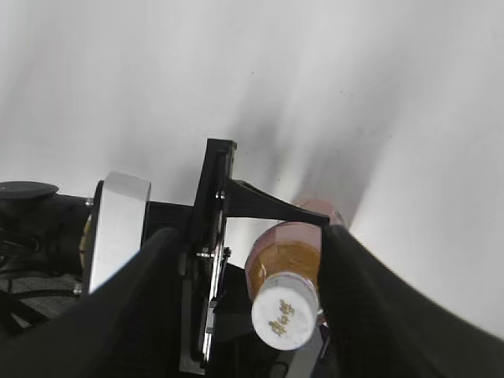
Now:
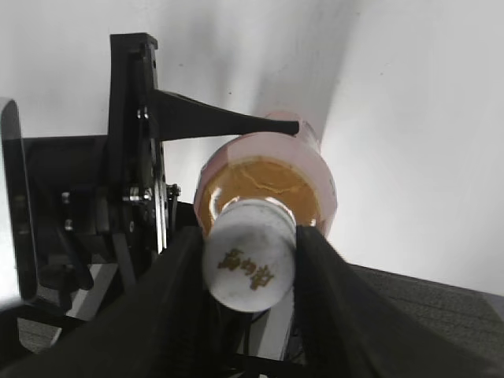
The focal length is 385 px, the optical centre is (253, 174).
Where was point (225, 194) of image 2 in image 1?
[271, 265]
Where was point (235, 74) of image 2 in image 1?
[286, 167]
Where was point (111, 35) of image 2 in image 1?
[208, 139]
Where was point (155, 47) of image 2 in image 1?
[235, 148]
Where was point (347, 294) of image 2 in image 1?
on the gripper
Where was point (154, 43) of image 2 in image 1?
[235, 146]
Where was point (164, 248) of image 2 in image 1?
[214, 297]
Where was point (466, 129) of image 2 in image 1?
[475, 242]
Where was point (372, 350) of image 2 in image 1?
on the gripper
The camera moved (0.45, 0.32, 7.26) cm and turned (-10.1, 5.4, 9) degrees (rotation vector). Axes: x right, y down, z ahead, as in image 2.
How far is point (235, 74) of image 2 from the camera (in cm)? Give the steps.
Match in image 1: (286, 167)
Lens distortion: small
With the camera's turn undone = (286, 167) rotated by (10.1, -5.4, -9) degrees = (243, 96)
Shift in y = 96 - 74 = 22 px
Pixels from centre = 96 - 174 = -78 px
Depth = (focal length * move down - pixels from centre * move ahead) / shift = (385 * 0.32 - (-78) * 7.26) / 22 = (123.2 - (-566.28)) / 22 = 689.48 / 22 = 31.3 cm
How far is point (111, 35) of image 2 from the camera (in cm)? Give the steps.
Match in image 1: (208, 139)
Lens distortion: small
With the camera's turn undone = (208, 139) rotated by (10.1, -5.4, -9) degrees = (158, 79)
Shift in x = 158 - 111 = 47 px
Pixels from centre = 158 - 253 = -95 px
Depth = (focal length * move right - pixels from centre * move ahead) / shift = (385 * 0.45 - (-95) * 7.26) / 47 = (173.25 - (-689.7)) / 47 = 862.95 / 47 = 18.4 cm
